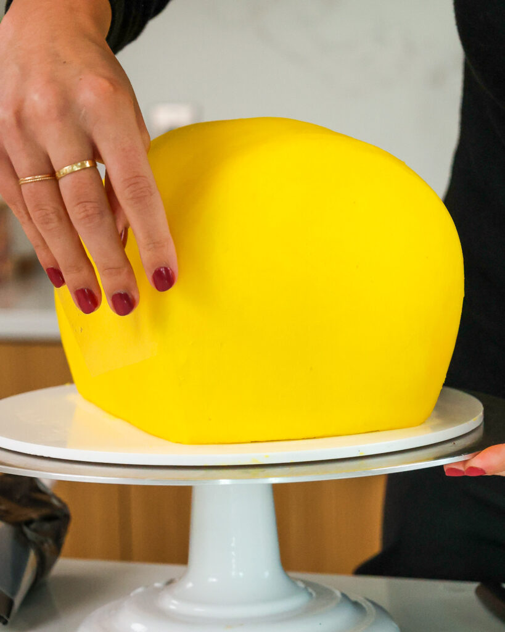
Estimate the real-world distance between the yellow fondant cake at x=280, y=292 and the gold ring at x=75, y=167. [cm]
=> 11.4 cm
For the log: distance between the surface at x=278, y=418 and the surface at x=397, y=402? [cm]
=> 6.2 cm
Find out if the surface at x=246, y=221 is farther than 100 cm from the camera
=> No
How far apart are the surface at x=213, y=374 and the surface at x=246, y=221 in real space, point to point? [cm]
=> 7.5 cm
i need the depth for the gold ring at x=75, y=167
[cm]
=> 49.3 cm
